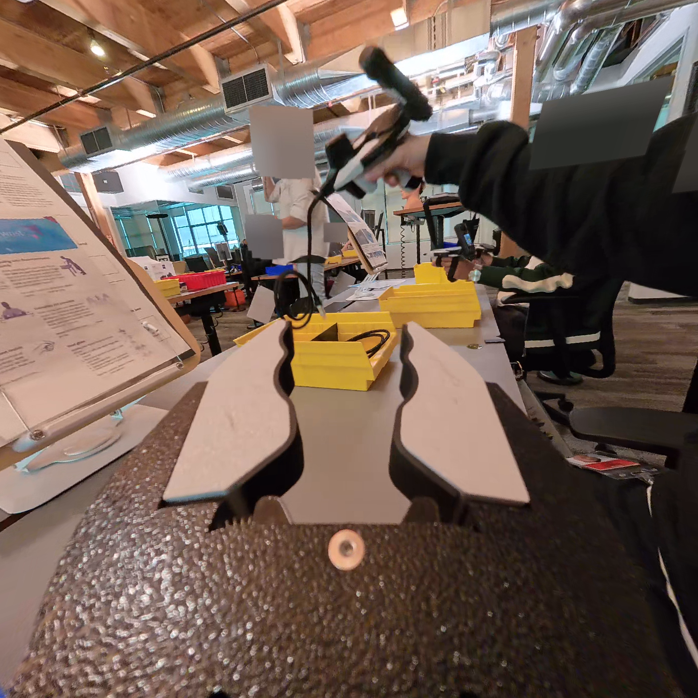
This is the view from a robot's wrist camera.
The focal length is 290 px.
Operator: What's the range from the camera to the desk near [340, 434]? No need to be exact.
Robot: 43 centimetres.
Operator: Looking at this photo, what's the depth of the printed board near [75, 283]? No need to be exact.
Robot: 43 centimetres.
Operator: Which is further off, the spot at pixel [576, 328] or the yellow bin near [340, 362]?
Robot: The spot at pixel [576, 328].
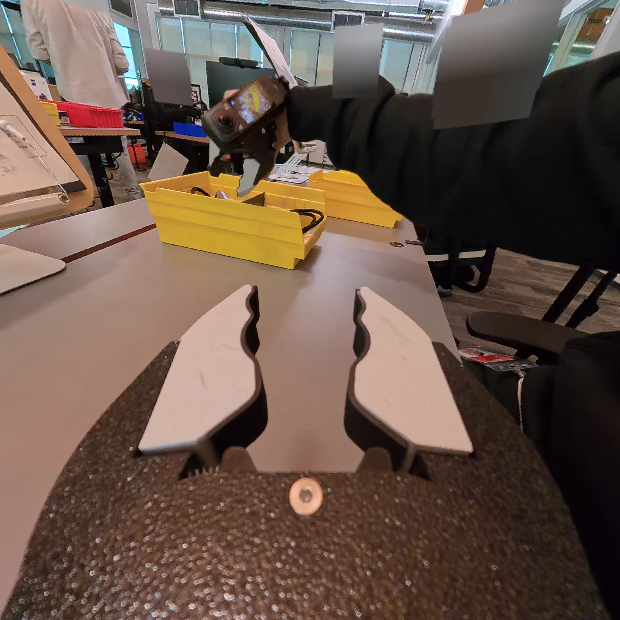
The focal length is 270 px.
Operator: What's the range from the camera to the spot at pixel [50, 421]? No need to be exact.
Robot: 21 centimetres.
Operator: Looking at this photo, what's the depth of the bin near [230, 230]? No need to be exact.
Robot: 46 centimetres.
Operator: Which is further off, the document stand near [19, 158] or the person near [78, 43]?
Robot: The person.
